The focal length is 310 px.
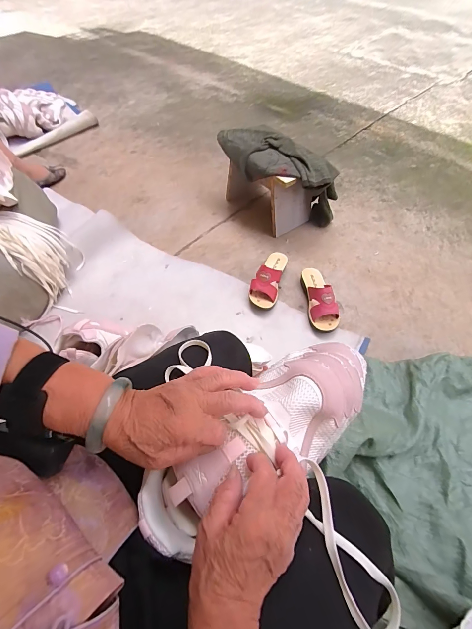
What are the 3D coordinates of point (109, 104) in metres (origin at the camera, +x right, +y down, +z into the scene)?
(-0.713, -1.184, 1.723)

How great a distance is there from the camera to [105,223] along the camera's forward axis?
1.07m

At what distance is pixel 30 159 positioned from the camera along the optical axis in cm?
140.5

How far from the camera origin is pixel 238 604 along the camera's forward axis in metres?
0.21

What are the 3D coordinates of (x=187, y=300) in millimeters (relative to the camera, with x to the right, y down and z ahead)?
(-148, -42, 939)

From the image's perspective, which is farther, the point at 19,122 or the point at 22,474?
the point at 19,122

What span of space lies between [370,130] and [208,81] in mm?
1061

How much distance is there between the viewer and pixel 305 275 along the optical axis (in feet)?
3.14

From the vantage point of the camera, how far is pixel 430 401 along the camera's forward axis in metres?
0.73

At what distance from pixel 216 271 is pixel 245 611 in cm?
87.1

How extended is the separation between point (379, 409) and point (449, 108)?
1.83 m

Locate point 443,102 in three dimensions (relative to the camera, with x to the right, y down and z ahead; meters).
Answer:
(1.156, -1.181, 1.702)

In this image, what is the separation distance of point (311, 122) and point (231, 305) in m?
1.24

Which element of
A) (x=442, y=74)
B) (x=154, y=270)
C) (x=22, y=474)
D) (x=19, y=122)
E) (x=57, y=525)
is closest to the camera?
(x=57, y=525)

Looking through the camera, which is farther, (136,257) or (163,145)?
(163,145)

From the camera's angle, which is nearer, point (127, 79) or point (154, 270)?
point (154, 270)

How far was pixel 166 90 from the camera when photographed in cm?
185.0

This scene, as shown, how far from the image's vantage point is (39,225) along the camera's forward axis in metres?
0.92

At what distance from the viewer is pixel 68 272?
0.98 metres

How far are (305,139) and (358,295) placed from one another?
3.184ft

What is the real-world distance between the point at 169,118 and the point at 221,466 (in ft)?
6.04

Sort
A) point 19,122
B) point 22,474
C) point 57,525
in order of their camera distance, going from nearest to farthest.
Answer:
point 57,525
point 22,474
point 19,122

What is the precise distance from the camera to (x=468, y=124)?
1.56 meters
